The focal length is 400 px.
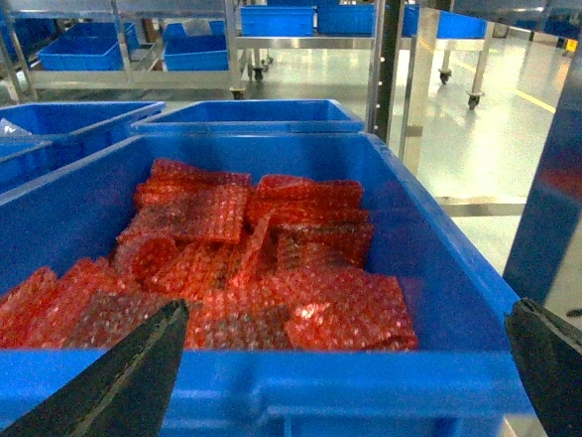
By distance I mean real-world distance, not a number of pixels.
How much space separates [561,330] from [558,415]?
0.69 inches

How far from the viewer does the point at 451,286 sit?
223mm

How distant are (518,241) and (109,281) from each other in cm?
31.4

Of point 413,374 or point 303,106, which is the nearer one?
point 413,374

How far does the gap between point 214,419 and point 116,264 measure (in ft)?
1.063

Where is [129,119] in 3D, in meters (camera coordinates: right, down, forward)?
(-0.314, -0.192, 0.790)

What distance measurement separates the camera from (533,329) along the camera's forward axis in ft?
0.287

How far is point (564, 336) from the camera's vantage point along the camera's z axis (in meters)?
0.082

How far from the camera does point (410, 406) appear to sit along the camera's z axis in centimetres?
13.8

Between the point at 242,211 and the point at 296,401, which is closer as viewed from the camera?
the point at 296,401

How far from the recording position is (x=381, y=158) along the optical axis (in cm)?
44.2

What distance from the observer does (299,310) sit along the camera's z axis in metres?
0.285

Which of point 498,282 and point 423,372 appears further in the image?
point 498,282

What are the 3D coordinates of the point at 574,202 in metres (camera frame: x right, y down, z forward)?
(0.163, -0.009, 0.221)

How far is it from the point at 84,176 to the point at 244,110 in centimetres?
65.2

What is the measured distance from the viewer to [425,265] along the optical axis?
26.7cm

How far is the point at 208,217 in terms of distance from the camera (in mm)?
458

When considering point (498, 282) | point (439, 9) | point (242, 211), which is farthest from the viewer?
point (439, 9)

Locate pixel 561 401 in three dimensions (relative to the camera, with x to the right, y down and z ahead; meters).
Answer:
(0.056, 0.038, 0.079)

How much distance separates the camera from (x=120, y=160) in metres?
0.501

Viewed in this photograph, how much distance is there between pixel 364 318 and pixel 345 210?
0.231m

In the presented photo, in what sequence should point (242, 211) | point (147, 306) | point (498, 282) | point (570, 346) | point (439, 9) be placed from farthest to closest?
point (439, 9) → point (242, 211) → point (147, 306) → point (498, 282) → point (570, 346)

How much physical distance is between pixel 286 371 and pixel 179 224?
33.5 centimetres
